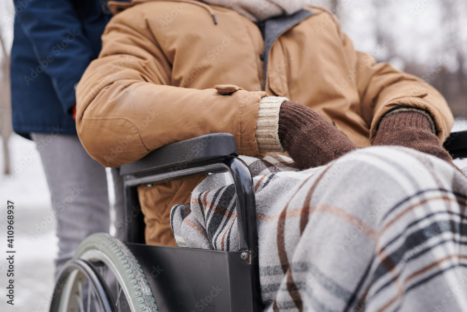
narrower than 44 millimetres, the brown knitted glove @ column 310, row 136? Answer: no
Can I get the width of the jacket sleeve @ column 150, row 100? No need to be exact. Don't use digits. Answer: two hundred fourteen millimetres
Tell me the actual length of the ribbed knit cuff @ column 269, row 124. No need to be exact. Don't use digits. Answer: ninety-four millimetres
